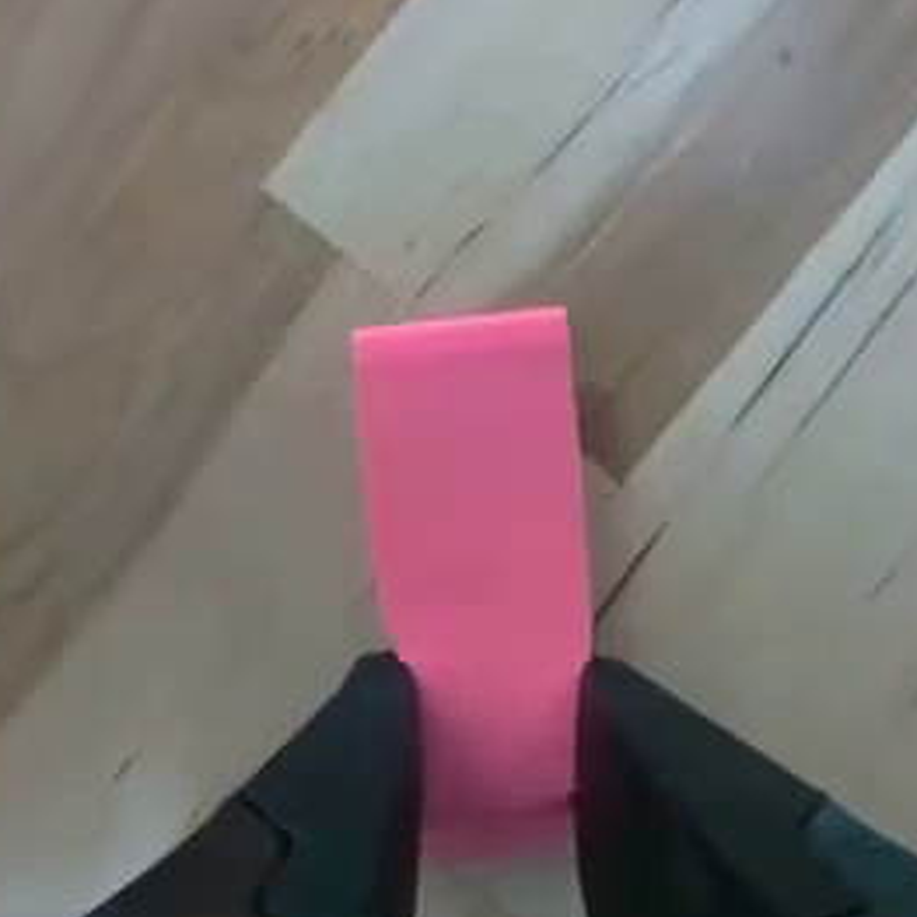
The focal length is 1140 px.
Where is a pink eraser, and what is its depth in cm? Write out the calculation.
Location: (470, 544)
Endpoints: (455, 320), (513, 848)
Size in the image = √((513 − 455)² + (848 − 320)²) = 531 px
Real size ≈ 4.7 cm
Depth = focal length × real size ÷ size in the image = 1140 × 4.7 ÷ 531 = 10.1 cm
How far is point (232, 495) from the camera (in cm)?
10.4
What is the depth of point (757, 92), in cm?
10.2
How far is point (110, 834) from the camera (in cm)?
10.7
